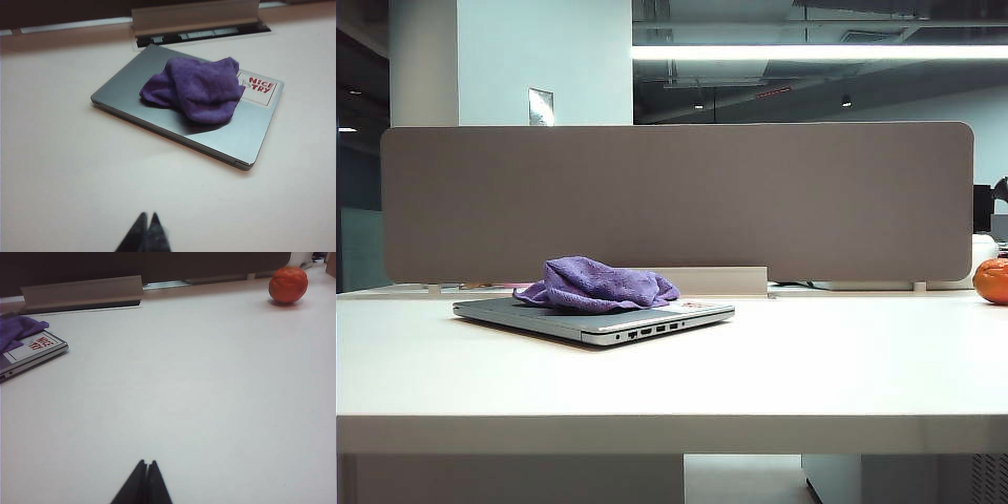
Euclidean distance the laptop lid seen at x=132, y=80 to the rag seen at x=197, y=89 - 16.5 centimetres.
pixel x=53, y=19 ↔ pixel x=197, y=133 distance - 54.7 centimetres.
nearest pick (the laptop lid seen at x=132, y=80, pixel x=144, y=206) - Pixel x=144, y=206.
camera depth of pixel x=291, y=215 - 33.2 centimetres.
